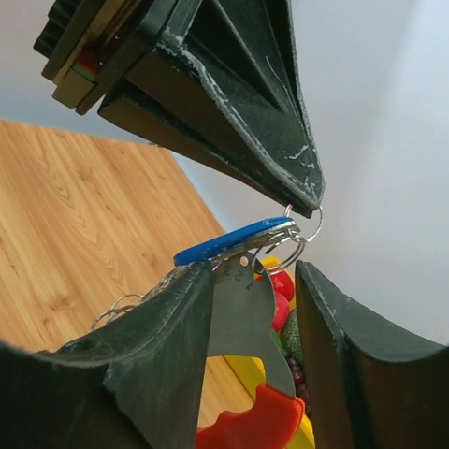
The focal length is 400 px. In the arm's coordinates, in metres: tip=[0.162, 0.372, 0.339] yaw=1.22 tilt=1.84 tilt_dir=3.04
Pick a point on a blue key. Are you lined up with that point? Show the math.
Blue key: pixel (235, 246)
Going straight down, the gripper lands at: (241, 270)
Gap right in the picture ≈ -0.008 m
Gap up in the picture ≈ 0.000 m
Picture right, in the arm's axes = (cos(yaw), sin(yaw)) = (cos(1.22), sin(1.22)) = (0.344, 0.939)
Picture up, in the arm's axes = (-sin(yaw), cos(yaw)) = (-0.939, 0.344)
Move = gap right × picture right + gap up × picture up = -0.008 × (0.344, 0.939) + 0.000 × (-0.939, 0.344) = (-0.003, -0.008) m
Goal = tip + move = (0.162, 0.372) + (-0.003, -0.008) = (0.159, 0.364) m
Distance to move = √((-0.003)² + (-0.008)²) = 0.009 m
Lined up (within 0.02 m)? 0.009 < 0.02, so yes
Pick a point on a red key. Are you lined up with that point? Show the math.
Red key: pixel (239, 319)
Going straight down, the gripper lands at: (241, 270)
Gap right in the picture ≈ 0.012 m
Gap up in the picture ≈ -0.005 m
Picture right, in the arm's axes = (cos(yaw), sin(yaw)) = (cos(1.22), sin(1.22)) = (0.344, 0.939)
Picture up, in the arm's axes = (-sin(yaw), cos(yaw)) = (-0.939, 0.344)
Move = gap right × picture right + gap up × picture up = 0.012 × (0.344, 0.939) + (-0.005) × (-0.939, 0.344) = (0.009, 0.010) m
Goal = tip + move = (0.162, 0.372) + (0.009, 0.010) = (0.171, 0.382) m
Distance to move = √(0.009² + 0.010²) = 0.013 m
Lined up (within 0.02 m)? 0.013 < 0.02, so yes
